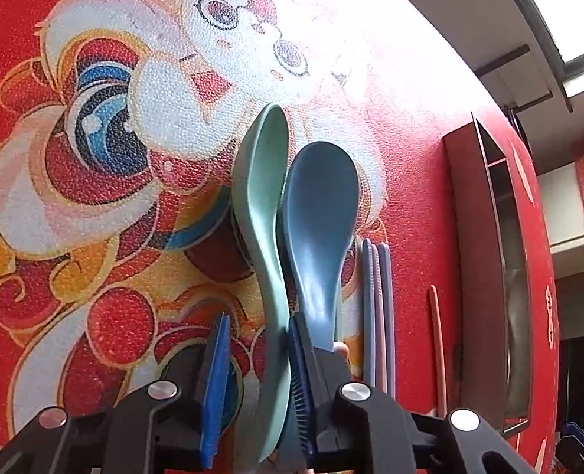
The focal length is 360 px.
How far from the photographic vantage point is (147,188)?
128 mm

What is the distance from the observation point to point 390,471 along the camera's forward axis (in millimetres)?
53

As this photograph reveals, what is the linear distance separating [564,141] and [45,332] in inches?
90.18

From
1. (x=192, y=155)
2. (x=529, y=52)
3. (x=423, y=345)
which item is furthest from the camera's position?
(x=529, y=52)

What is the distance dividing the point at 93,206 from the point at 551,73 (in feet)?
5.97

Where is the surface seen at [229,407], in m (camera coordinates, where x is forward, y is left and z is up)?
(0.127, 0.023, -0.065)

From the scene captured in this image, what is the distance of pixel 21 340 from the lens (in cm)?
8.6

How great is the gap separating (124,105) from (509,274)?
352 millimetres

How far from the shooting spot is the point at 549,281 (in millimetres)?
562

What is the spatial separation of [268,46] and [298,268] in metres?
0.14

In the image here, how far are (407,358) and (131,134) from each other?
19.1cm

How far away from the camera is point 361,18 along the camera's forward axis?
0.981ft

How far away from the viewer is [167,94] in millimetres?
143

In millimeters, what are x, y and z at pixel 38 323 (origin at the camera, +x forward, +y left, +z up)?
(91, 78, -28)

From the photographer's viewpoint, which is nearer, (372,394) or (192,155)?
(372,394)

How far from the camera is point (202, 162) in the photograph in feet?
0.48

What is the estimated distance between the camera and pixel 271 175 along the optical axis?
14.2cm

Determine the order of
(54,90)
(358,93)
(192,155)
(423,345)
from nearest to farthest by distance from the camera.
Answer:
(54,90) < (192,155) < (423,345) < (358,93)

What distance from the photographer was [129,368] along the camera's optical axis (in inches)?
4.23

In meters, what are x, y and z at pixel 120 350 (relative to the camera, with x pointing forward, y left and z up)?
(0.107, 0.056, -0.038)

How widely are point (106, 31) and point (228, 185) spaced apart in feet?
0.30

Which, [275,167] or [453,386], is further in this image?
[453,386]

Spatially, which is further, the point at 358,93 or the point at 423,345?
the point at 358,93
